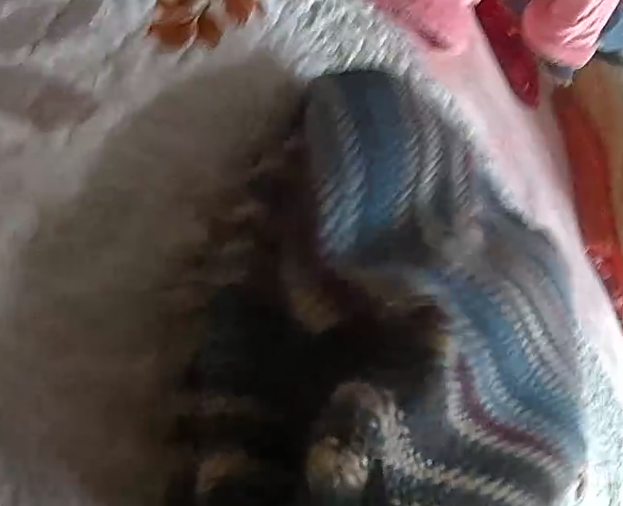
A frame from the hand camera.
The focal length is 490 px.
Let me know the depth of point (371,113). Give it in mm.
209 mm
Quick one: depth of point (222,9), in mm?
242 mm
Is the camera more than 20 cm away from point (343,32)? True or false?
True
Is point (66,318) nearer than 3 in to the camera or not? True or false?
False
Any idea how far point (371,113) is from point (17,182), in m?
0.143 m
